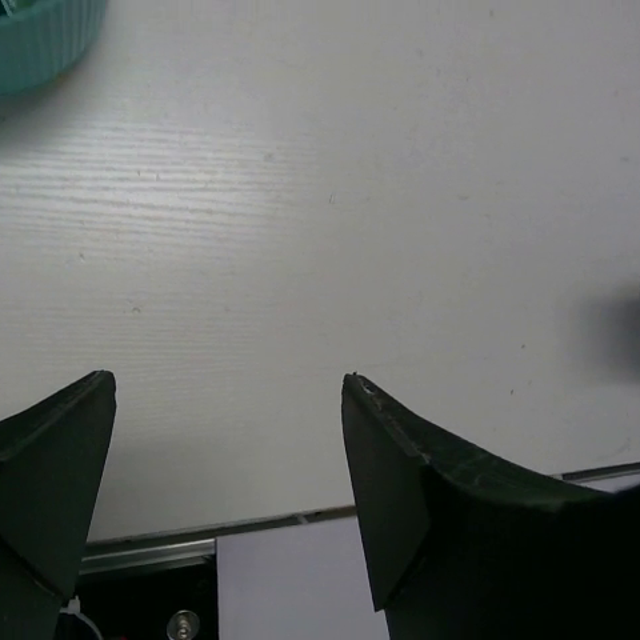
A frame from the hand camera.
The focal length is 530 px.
1. How far must I push the gripper forward so the fingertips line up with the teal holder at pixel (4, 54)? Use m.
Estimated 0.140 metres.
2. What lateral offset do the fingertips have to make up to be aligned with the teal holder at pixel (4, 54)? Use m.
0.095 metres to the left.
